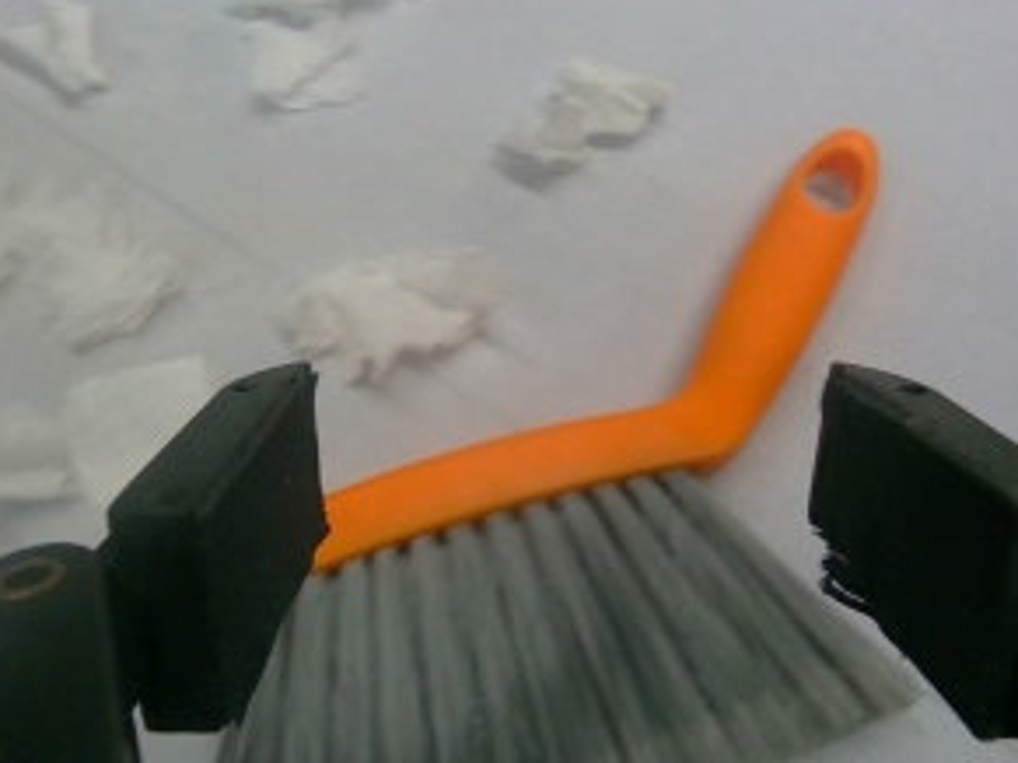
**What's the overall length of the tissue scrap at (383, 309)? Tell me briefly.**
2.2 inches, roughly.

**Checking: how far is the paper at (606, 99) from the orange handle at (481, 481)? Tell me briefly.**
5.2 inches or so.

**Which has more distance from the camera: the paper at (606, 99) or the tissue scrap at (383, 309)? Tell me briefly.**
It's the paper.

